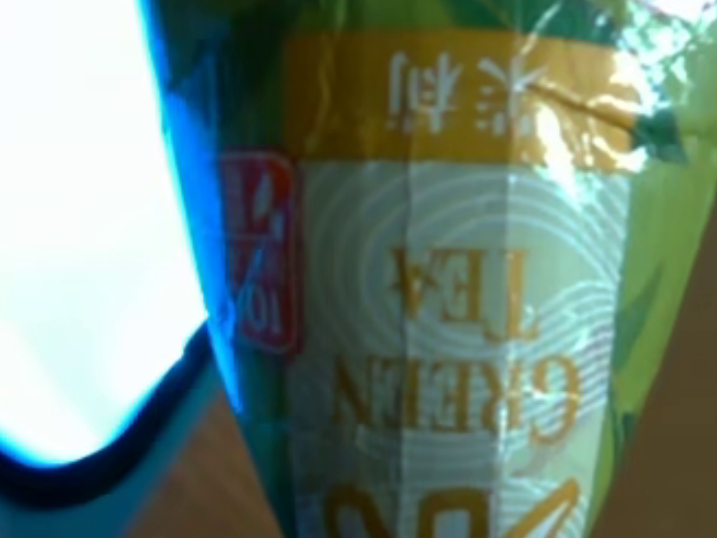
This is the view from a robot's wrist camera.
The surface at 715,508 vs the surface at 191,534, which is nearer the lens?
Of the surface at 715,508 and the surface at 191,534, the one in front from the camera's view is the surface at 191,534.

At what distance from the camera does the surface at 101,473 appear? Answer in metres.
The picture puts the surface at 101,473 at a depth of 0.104m.

What is the Euclidean distance between the surface at 101,473 and the surface at 715,508? Answer in metres.
distance from the surface at 101,473 to the surface at 715,508 is roughly 0.271m

Between the surface at 95,497 and the surface at 156,528, which is nearer the lens?
Out of the surface at 156,528 and the surface at 95,497, closest to the camera is the surface at 95,497.

